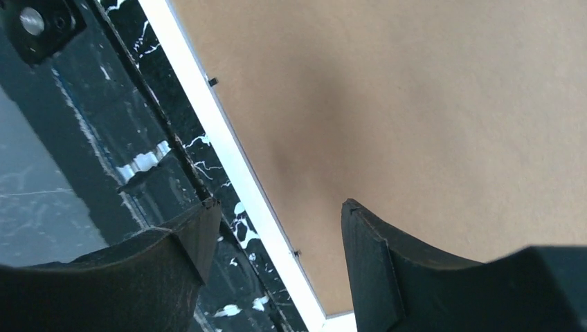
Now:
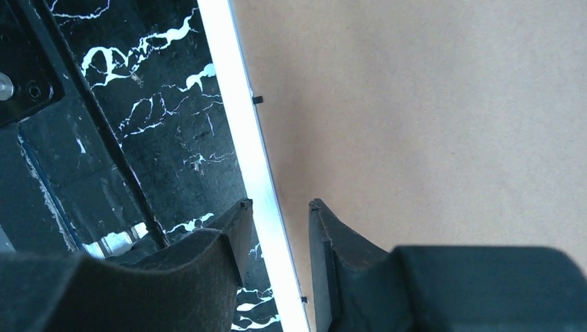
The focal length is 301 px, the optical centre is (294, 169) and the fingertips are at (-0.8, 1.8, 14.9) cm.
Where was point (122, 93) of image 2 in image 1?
[133, 14]
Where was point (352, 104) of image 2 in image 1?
out of view
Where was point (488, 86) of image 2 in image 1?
out of view
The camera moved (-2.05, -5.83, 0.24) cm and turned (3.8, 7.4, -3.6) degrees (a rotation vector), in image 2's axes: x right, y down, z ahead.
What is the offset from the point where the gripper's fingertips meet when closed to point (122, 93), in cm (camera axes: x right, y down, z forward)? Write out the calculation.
Same point in image 1: (133, 14)
Lens distortion: small
Corrected for the turn = (133, 14) rotated by (-3.8, -7.4, 3.6) degrees = (96, 16)
Shift in y = 16 - 93 = -77 px
Pixels from centre = 16 - 169 = -153 px
Depth = (focal length × move down - pixels from centre × move ahead) / shift = (301 × (-5.83) - (-153) × 0.24) / (-77) = (-1754.83 - (-36.72)) / (-77) = -1718.11 / (-77) = 22.3 cm
Right of the camera = (x - centre x) × depth / focal length = (122 - 294) × 22.3 / 301 = -12.7 cm
Down from the camera = (y - centre y) × depth / focal length = (93 - 169) × 22.3 / 301 = -5.6 cm
From the fingertips = (right, down, depth) - fingertips = (-12.7, -5.6, 22.3) - (-0.8, 1.8, 14.9) = (-11.9, -7.4, 7.4) cm
Between the fingers? no
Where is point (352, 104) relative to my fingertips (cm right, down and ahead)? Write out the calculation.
Same point in image 1: out of view, so can't triangulate
Depth by eye ≈ 18.6 cm
Right of the camera = (x - centre x) × depth / focal length = (352 - 294) × 18.6 / 301 = 3.6 cm
Down from the camera = (y - centre y) × depth / focal length = (104 - 169) × 18.6 / 301 = -4.0 cm
From the fingertips = (right, down, depth) - fingertips = (3.6, -4.0, 18.6) - (-0.8, 1.8, 14.9) = (4.4, -5.8, 3.7) cm
Between the fingers? no
